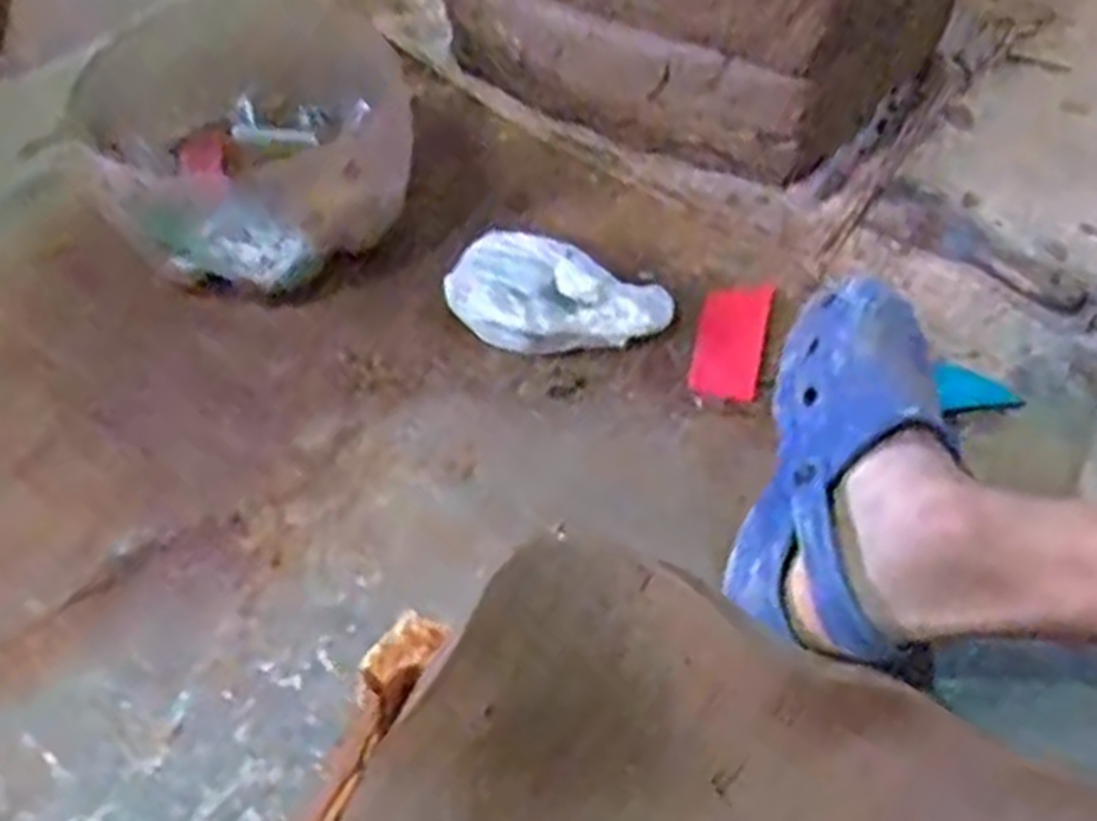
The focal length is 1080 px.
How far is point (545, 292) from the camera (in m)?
0.76
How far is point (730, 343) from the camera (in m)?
0.77
